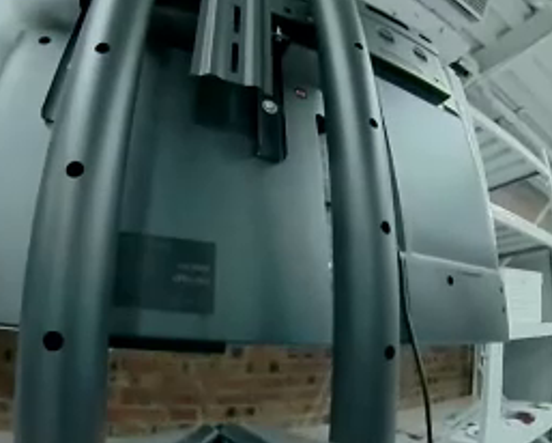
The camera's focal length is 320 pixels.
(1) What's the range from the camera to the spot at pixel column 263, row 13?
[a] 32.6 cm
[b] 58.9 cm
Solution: [a] 32.6 cm
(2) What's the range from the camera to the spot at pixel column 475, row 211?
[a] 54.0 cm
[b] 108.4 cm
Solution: [a] 54.0 cm
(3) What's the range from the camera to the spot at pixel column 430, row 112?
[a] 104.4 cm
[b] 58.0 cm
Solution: [b] 58.0 cm
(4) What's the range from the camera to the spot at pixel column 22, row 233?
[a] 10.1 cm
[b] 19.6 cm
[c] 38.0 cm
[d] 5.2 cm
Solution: [b] 19.6 cm
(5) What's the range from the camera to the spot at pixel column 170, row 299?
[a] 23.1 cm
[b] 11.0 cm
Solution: [a] 23.1 cm
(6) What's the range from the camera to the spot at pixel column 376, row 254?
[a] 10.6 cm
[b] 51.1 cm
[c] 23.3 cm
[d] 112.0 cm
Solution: [c] 23.3 cm
